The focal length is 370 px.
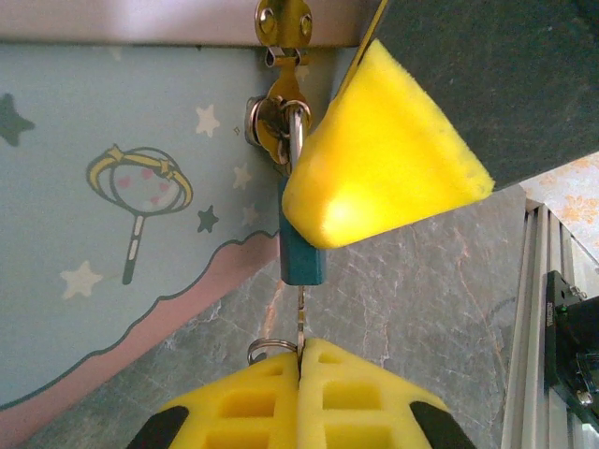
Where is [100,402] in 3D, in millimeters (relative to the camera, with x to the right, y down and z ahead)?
(-73, 67, 137)

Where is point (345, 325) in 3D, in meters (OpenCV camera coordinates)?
(0.032, 0.062, 0.228)

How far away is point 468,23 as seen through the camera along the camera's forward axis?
0.062 meters

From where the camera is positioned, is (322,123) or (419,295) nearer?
(322,123)

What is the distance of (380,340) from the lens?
0.783ft

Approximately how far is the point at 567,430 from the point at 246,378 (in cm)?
37.2

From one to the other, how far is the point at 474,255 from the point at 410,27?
36.5cm

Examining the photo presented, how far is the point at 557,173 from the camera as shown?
2.020 feet

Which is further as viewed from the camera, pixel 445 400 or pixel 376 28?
pixel 445 400

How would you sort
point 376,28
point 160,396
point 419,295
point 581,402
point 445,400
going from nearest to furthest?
point 376,28
point 160,396
point 445,400
point 419,295
point 581,402

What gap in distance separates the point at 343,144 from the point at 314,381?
0.044m

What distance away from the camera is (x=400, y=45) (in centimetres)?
6.4

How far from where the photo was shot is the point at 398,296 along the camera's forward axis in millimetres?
273

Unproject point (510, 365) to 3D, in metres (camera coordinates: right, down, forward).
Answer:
(0.184, 0.120, 0.311)

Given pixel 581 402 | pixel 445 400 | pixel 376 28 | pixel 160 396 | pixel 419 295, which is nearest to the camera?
pixel 376 28

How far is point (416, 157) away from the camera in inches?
2.62

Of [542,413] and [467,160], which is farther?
[542,413]

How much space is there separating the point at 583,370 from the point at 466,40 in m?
0.432

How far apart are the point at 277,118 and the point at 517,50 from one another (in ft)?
0.195

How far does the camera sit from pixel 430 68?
6.4 centimetres

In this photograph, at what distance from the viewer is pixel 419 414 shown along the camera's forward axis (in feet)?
0.191

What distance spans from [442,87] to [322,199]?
29 mm

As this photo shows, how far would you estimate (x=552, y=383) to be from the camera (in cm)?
33.5
